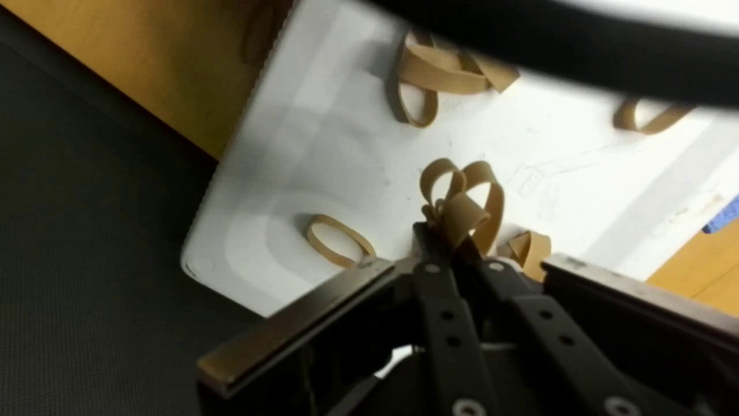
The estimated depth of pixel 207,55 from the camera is 39.7 centimetres.
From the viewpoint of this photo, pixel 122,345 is 27.8 centimetres away.
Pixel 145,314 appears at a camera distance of 30.1 centimetres.
